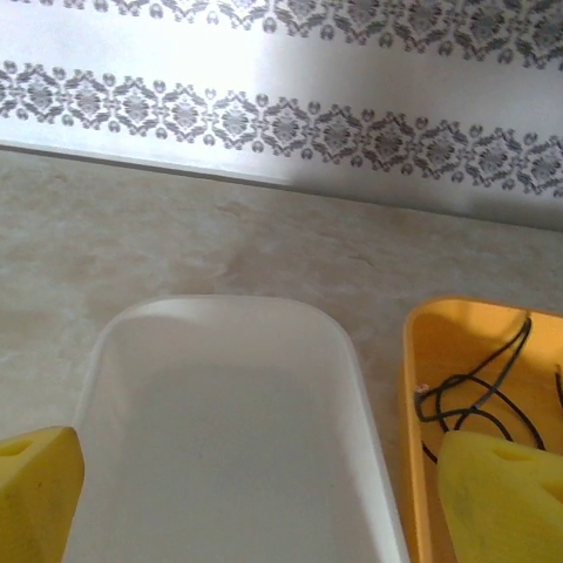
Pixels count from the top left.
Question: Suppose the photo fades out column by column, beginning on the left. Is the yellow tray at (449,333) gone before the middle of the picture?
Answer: no

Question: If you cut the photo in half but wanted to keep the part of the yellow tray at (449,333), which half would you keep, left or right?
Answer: right

